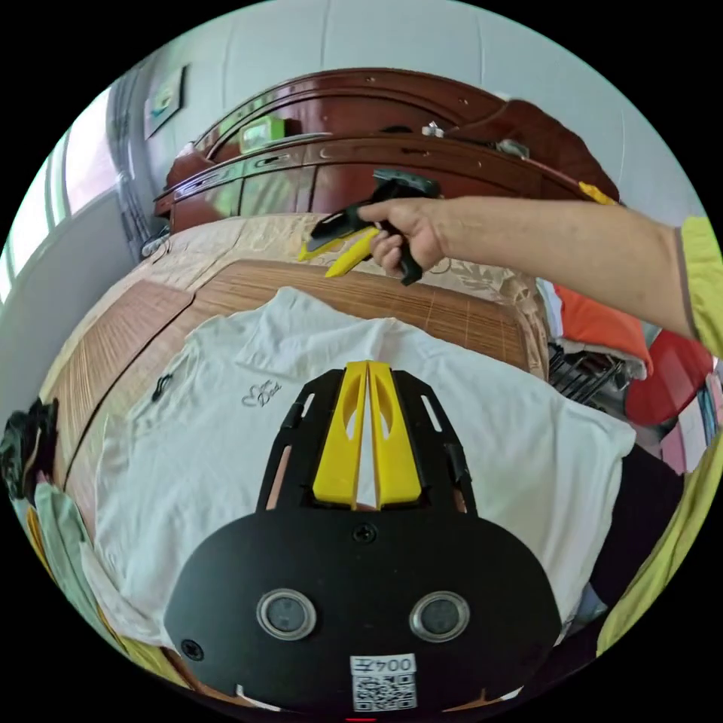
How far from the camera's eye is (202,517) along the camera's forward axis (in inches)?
7.26

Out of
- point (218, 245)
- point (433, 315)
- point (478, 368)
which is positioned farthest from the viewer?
point (218, 245)

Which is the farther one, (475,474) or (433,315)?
(433,315)

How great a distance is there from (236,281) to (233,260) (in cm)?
17.6

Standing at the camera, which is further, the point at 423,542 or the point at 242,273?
the point at 242,273

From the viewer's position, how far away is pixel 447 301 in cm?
43.5

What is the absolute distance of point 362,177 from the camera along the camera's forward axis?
0.522m

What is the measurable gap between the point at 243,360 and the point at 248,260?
470mm

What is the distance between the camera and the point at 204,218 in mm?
761

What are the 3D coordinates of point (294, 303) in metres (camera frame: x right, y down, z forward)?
(-0.142, -0.131, 0.405)

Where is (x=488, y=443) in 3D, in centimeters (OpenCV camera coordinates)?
(16.7, 10.1, 25.0)

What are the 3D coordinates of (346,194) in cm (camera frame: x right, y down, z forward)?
(-6.1, -57.6, 56.5)

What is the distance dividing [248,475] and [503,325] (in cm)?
52.5

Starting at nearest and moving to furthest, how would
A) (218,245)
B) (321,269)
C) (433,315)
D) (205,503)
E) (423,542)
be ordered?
(423,542) < (205,503) < (433,315) < (321,269) < (218,245)

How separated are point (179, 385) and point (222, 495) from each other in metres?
0.227

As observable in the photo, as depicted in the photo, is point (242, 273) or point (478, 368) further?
point (242, 273)

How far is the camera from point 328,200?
1.940 ft

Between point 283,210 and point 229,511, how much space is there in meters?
0.915

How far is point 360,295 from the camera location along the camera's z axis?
450 millimetres

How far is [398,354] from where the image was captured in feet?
1.131

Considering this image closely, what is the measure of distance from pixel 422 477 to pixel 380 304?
40.2 cm

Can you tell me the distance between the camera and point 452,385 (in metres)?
0.308

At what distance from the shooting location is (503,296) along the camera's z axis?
44.5 cm
